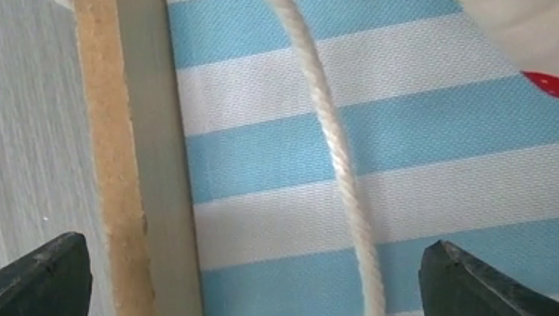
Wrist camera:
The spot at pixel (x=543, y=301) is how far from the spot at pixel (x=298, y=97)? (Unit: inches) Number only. 3.8
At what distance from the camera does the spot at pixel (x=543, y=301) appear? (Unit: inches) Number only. 4.0
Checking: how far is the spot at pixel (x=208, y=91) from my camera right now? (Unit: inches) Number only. 7.3
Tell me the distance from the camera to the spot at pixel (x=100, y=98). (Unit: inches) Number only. 6.4
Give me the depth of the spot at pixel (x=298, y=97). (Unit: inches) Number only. 7.1
